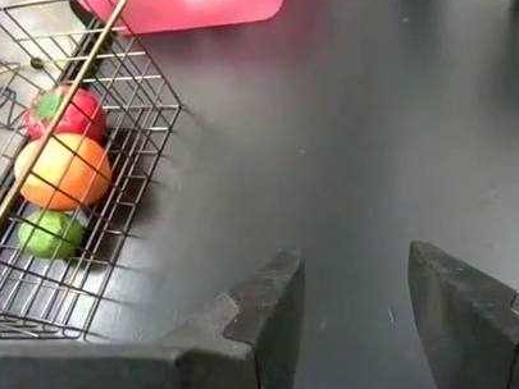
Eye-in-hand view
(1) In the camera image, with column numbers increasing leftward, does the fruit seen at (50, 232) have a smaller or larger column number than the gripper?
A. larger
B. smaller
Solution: A
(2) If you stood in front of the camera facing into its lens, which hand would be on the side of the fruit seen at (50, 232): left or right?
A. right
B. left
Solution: A
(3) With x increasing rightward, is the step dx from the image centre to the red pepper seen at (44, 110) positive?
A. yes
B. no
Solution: B
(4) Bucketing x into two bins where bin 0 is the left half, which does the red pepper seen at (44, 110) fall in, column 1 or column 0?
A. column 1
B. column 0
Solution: B
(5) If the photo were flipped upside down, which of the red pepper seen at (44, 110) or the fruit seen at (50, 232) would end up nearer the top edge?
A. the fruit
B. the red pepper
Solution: A
